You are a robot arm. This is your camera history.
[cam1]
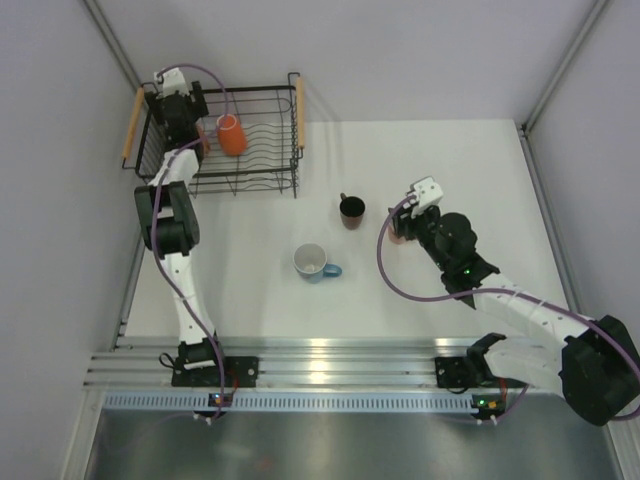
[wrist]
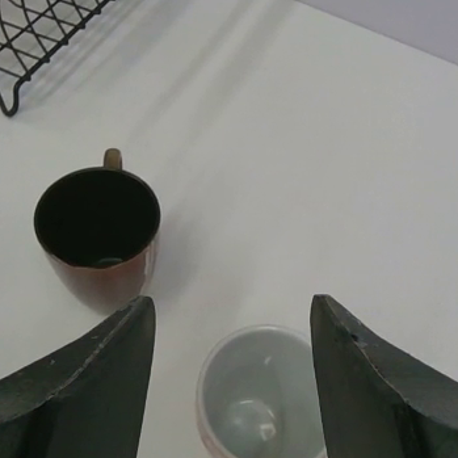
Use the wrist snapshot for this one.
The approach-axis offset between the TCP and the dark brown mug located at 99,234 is 13.0 centimeters.
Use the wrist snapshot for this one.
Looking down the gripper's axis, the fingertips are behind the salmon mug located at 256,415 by 3.8 centimeters.
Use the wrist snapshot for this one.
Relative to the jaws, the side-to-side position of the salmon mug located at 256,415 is 1.1 centimeters right.
